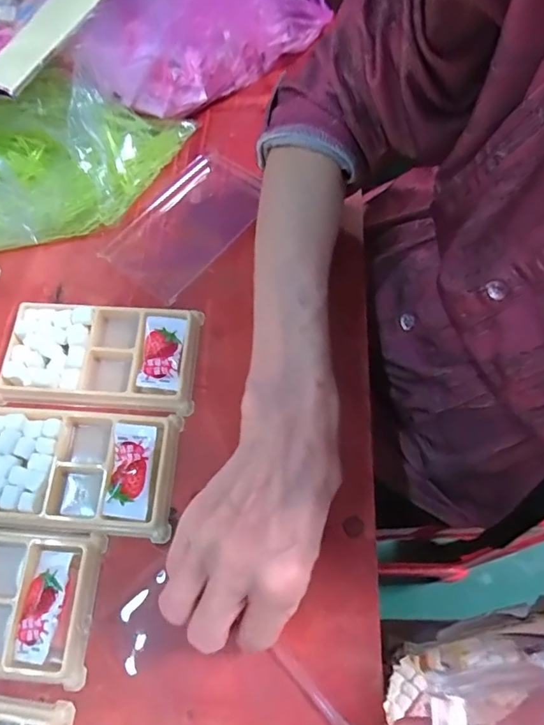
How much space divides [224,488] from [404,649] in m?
0.19

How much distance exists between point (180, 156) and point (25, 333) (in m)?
0.21

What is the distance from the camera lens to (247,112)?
1.450 ft

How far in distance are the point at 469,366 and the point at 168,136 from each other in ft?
1.00

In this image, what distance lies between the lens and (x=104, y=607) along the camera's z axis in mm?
261

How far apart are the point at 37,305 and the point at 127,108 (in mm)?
188

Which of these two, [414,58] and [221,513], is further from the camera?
[414,58]

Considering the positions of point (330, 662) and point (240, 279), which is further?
point (240, 279)

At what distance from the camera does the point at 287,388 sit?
250 mm

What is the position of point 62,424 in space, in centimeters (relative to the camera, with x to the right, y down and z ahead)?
(-13.8, 4.1, 29.7)

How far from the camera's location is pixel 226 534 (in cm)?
21.5

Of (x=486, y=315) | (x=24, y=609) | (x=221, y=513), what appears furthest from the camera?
(x=486, y=315)

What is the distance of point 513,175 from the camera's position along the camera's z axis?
26.0cm

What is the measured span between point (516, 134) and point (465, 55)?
0.05 m

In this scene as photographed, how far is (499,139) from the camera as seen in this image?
257mm

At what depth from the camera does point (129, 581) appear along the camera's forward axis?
268 mm

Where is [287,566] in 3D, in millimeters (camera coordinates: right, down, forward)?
(6, 90, 209)

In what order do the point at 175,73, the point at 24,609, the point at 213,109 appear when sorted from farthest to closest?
the point at 213,109 → the point at 175,73 → the point at 24,609

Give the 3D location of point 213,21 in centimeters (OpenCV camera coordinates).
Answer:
(-5.0, -27.5, 39.5)

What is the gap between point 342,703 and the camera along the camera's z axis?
247 millimetres

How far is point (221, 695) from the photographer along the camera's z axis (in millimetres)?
248

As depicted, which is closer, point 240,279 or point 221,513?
point 221,513

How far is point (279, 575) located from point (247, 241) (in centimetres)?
24.5
